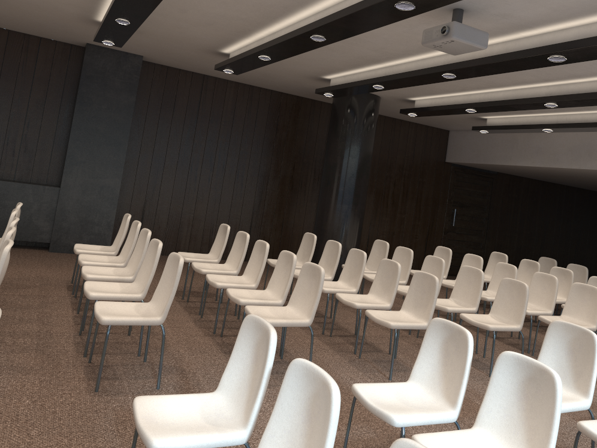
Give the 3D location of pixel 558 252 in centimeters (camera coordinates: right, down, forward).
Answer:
(647, 68, 1338)

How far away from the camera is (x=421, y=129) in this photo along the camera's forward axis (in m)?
11.0

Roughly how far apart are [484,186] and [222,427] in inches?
423

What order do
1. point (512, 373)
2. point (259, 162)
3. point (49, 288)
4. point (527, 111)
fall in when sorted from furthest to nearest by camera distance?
point (259, 162) → point (527, 111) → point (49, 288) → point (512, 373)

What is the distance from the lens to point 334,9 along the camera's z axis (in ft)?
14.3

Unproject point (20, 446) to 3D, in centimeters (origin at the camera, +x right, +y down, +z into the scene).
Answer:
(-146, 115, 296)

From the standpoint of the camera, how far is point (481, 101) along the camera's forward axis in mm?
7066

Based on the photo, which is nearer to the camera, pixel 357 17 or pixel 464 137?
pixel 357 17

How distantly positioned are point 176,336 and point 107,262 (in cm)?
117

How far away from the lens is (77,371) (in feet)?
13.1

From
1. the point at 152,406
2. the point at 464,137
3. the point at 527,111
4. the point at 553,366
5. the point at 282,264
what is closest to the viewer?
the point at 152,406

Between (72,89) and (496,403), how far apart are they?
24.5 ft

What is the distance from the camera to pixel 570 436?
425 cm

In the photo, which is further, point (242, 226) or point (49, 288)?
point (242, 226)

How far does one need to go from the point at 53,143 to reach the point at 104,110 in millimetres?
958

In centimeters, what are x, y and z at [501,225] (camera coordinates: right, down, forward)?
(472, 1, 1240)

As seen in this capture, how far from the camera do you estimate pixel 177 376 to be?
164 inches

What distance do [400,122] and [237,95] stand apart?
3618 millimetres

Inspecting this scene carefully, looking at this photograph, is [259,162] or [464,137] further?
[464,137]

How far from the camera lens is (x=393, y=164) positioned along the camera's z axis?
35.5 feet

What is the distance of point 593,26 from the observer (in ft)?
12.9

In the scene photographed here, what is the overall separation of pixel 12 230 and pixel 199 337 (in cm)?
195

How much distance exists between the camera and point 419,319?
5.12m
